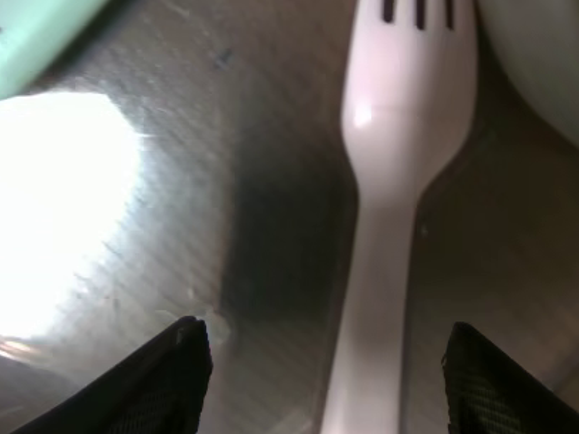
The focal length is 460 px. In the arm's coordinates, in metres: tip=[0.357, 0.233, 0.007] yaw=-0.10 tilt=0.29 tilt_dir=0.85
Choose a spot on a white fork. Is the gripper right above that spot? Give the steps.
White fork: at (413, 64)
Where the gripper would land: (309, 323)
Offset right in the picture ≈ 0.018 m
Offset up in the picture ≈ 0.059 m
Picture right, in the arm's axes = (cos(yaw), sin(yaw)) = (cos(-0.10), sin(-0.10)) = (0.995, -0.100)
Picture up, in the arm's axes = (-sin(yaw), cos(yaw)) = (0.100, 0.995)
Move = offset right × picture right + offset up × picture up = 0.018 × (0.995, -0.100) + 0.059 × (0.100, 0.995) = (0.024, 0.057) m
New position = tip + move = (0.357, 0.233) + (0.024, 0.057) = (0.381, 0.290) m
Length of the move = √(0.024² + 0.057²) = 0.062 m
Lined up (within 0.02 m)? 0.062 ≥ 0.02, so no
